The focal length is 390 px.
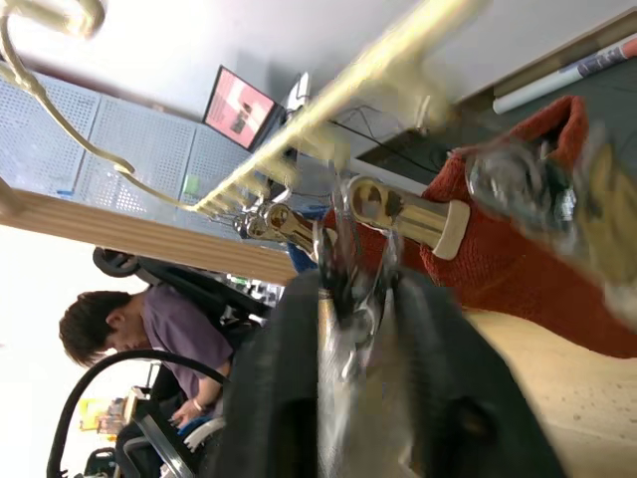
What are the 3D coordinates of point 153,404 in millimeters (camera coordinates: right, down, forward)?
(-83, 85, 194)

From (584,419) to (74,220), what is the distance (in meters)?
0.552

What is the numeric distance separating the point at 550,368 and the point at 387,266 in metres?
0.285

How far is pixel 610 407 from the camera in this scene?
261mm

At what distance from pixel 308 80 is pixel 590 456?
3.605ft

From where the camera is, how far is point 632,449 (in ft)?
0.807

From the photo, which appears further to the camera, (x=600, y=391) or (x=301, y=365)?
(x=600, y=391)

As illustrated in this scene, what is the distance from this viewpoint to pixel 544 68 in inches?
42.38

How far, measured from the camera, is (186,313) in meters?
1.202

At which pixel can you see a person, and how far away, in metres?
(150, 329), 1.234 metres

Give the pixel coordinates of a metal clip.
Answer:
(349,258)

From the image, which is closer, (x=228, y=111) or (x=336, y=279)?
(x=336, y=279)

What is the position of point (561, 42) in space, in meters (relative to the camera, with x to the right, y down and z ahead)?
(0.639, -0.509, 1.004)

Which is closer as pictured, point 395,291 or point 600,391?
point 395,291

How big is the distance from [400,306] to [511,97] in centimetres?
130.8

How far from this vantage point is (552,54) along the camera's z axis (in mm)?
1039

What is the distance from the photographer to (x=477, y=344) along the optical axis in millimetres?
72

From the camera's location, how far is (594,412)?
26.8cm

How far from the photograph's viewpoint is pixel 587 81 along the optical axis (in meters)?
1.002
